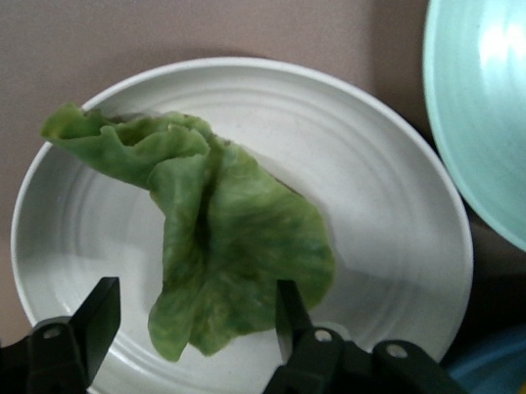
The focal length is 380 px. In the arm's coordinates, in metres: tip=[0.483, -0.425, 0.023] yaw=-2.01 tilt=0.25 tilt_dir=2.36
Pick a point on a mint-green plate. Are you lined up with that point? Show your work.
Mint-green plate: pixel (478, 29)
Going straight down, the gripper lands at: (200, 294)
Error right in the picture ≈ 0.103 m
Error up in the picture ≈ 0.112 m
Picture right, in the arm's axes = (cos(yaw), sin(yaw)) = (cos(-2.01), sin(-2.01)) = (-0.425, -0.905)
Picture up, in the arm's axes = (-sin(yaw), cos(yaw)) = (0.905, -0.425)
Move = error right · picture right + error up · picture up = 0.103 · (-0.425, -0.905) + 0.112 · (0.905, -0.425) = (0.058, -0.141) m
Target = tip + move = (0.483, -0.425) + (0.058, -0.141) = (0.541, -0.566) m
Length of the move = √(0.058² + (-0.141)²) = 0.152 m
Lined up (within 0.02 m)? 0.152 ≥ 0.02, so no
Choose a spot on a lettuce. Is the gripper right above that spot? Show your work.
Lettuce: pixel (241, 233)
Going straight down, the gripper lands at: (200, 294)
Error right in the picture ≈ 0.019 m
Error up in the picture ≈ 0.031 m
Picture right, in the arm's axes = (cos(yaw), sin(yaw)) = (cos(-2.01), sin(-2.01)) = (-0.425, -0.905)
Picture up, in the arm's axes = (-sin(yaw), cos(yaw)) = (0.905, -0.425)
Move = error right · picture right + error up · picture up = 0.019 · (-0.425, -0.905) + 0.031 · (0.905, -0.425) = (0.020, -0.030) m
Target = tip + move = (0.483, -0.425) + (0.020, -0.030) = (0.503, -0.455) m
Length of the move = √(0.020² + (-0.030)²) = 0.036 m
Lined up (within 0.02 m)? 0.036 ≥ 0.02, so no
